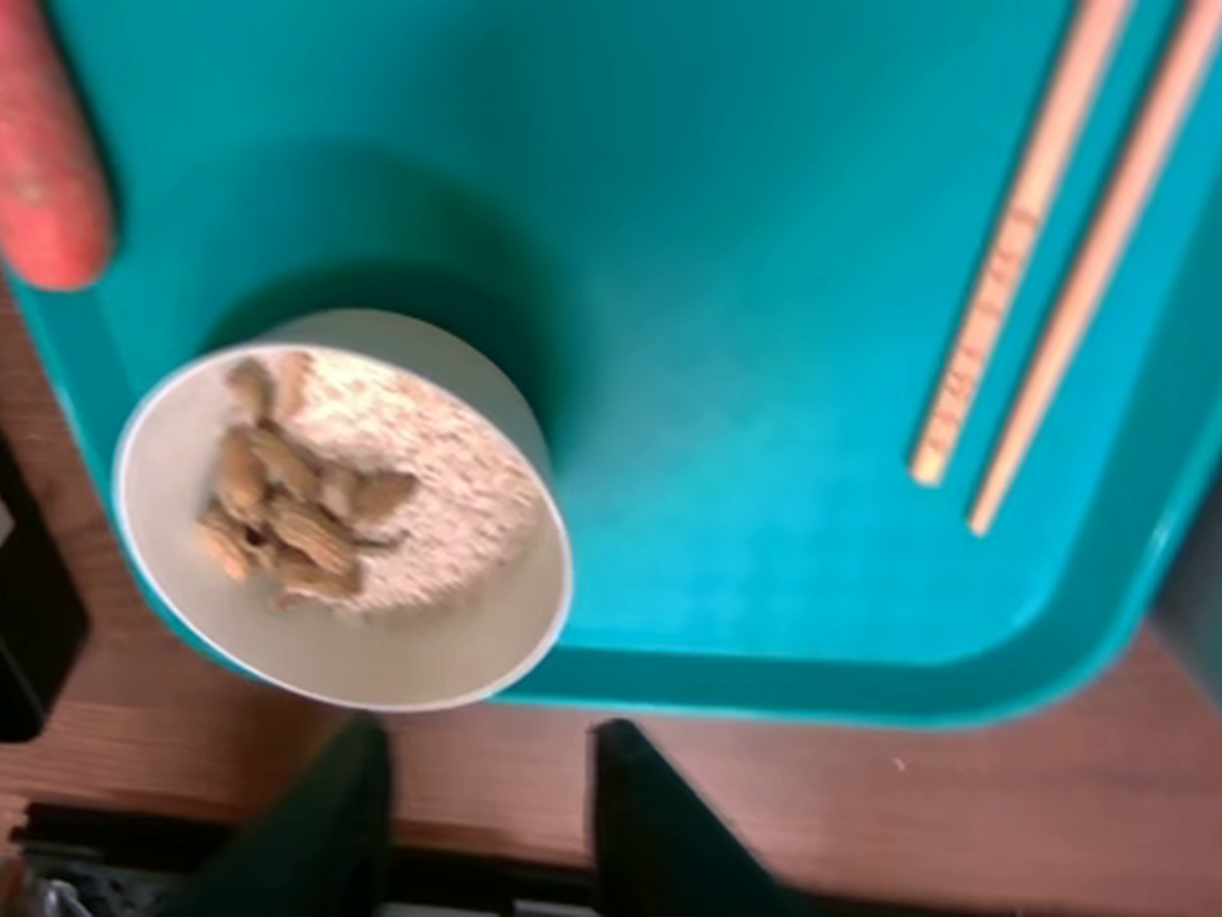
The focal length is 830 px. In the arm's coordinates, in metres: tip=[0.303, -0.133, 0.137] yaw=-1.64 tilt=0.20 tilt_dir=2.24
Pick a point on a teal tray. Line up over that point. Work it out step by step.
Teal tray: at (663, 189)
Going straight down, the gripper lands at: (573, 293)
Error right in the picture ~ 0.019 m
Error up in the picture ~ 0.027 m
Picture right, in the arm's axes = (cos(yaw), sin(yaw)) = (cos(-1.64), sin(-1.64)) = (-0.069, -0.998)
Picture up, in the arm's axes = (-sin(yaw), cos(yaw)) = (0.998, -0.069)
Move = error right * picture right + error up * picture up = 0.019 * (-0.069, -0.998) + 0.027 * (0.998, -0.069) = (0.026, -0.021) m
New position = tip + move = (0.303, -0.133) + (0.026, -0.021) = (0.329, -0.154) m
Distance to move = sqrt(0.026**2 + (-0.021)**2) = 0.033 m
Lined up already (within 0.02 m)? 0.033 >= 0.02, so no
